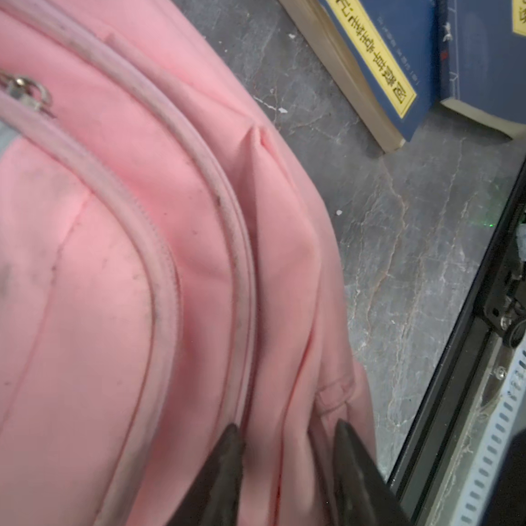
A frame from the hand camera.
Assess: does a 0.04 m forward motion of the gripper leave the fingertips short of the bag at (13, 207)? Yes or no? -> No
is the yellow label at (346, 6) on the right of the claw? Yes or no? -> Yes
Determine which of the zip slider and the dark blue book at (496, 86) is farther from the gripper's fingertips and name it. -> dark blue book
Assume the bag at (13, 207) stays where it is. Does the gripper need to move right to align with it? Yes or no? -> No
Destination is the bag at (13, 207). Moving the yellow label there: closer to the camera or farther from the camera? -> closer
